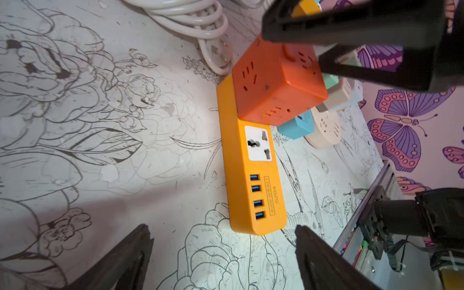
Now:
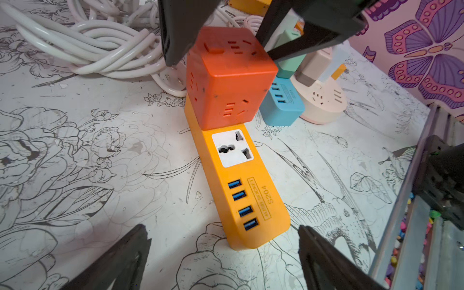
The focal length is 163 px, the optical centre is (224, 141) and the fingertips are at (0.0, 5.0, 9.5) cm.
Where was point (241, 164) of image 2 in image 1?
[262, 162]
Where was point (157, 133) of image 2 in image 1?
[189, 101]
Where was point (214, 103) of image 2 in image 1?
[268, 102]
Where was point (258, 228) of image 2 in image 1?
[264, 220]
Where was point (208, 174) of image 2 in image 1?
[228, 159]
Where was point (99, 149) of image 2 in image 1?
[133, 95]
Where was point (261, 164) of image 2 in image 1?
[276, 167]
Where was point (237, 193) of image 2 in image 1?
[254, 186]
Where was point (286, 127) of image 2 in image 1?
[291, 140]
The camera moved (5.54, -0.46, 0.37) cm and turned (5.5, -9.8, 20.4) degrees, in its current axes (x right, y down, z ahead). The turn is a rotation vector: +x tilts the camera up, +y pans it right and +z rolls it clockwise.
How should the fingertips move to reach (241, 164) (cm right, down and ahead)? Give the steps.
In image 1: (262, 162)
Lens distortion: small
Corrected for the turn = (262, 162) rotated by (-5.5, 9.8, -20.4) degrees = (301, 159)
Shift in x = 301 - 241 = 60 px
Pixels from centre = 301 - 224 = 77 px
Depth = (focal length * move right - pixels from centre * move ahead) / shift = (163 * 5.54 - 77 * 0.37) / 60 = (903.02 - 28.49) / 60 = 874.53 / 60 = 14.6 cm
Right of the camera ~ 1.5 cm
Down from the camera ~ 1.9 cm
From the fingertips = (right, down, depth) - fingertips = (1.5, 1.9, 14.6) - (0.0, 5.0, 9.5) = (1.5, -3.1, 5.1) cm
Between the fingers? no
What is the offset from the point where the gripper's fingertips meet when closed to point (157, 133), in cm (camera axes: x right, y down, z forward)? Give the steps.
In image 1: (189, 101)
Lens distortion: small
Corrected for the turn = (189, 101) rotated by (-5.5, 9.8, -20.4) degrees = (209, 127)
Shift in x = 209 - 157 = 52 px
Pixels from centre = 209 - 224 = -15 px
Depth = (focal length * move right - pixels from centre * move ahead) / shift = (163 * 5.54 - (-15) * 0.37) / 52 = (903.02 - (-5.55)) / 52 = 908.57 / 52 = 17.5 cm
Right of the camera = (x - centre x) * depth / focal length = (157 - 224) * 17.5 / 163 = -7.2 cm
Down from the camera = (y - centre y) * depth / focal length = (133 - 141) * 17.5 / 163 = -0.9 cm
From the fingertips = (right, down, depth) - fingertips = (-7.2, -0.9, 17.5) - (0.0, 5.0, 9.5) = (-7.2, -5.9, 8.0) cm
Between the fingers? no
